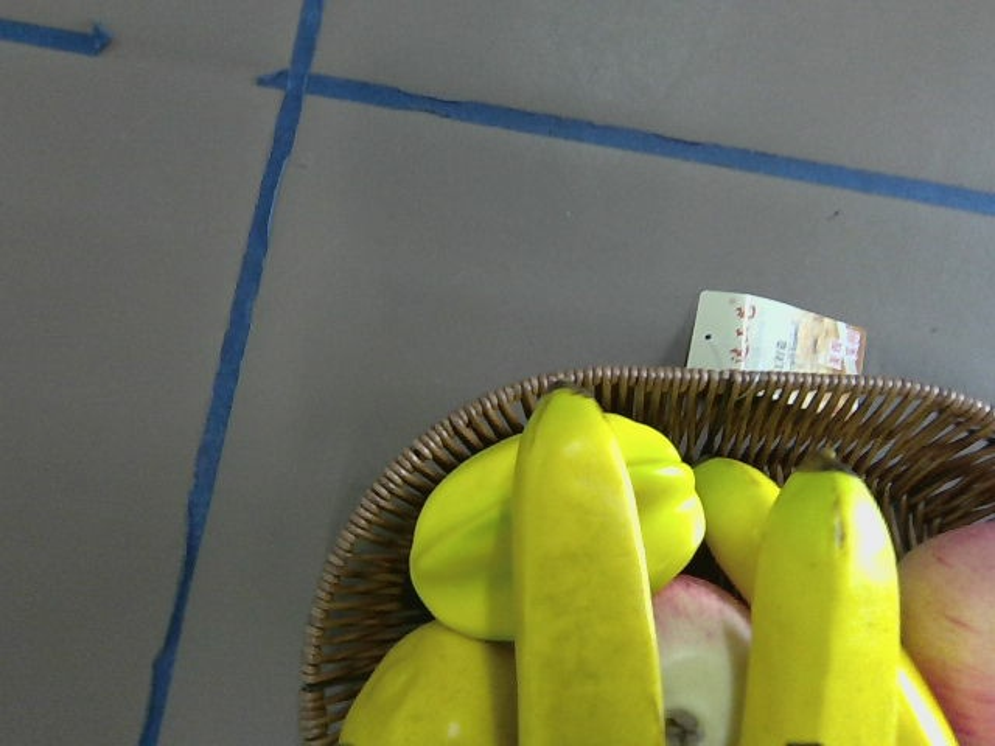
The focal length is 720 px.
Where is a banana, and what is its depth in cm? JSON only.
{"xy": [585, 633], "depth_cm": 18.9}
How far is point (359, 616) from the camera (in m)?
0.268
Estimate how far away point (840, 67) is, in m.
0.317
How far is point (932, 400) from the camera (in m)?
0.258
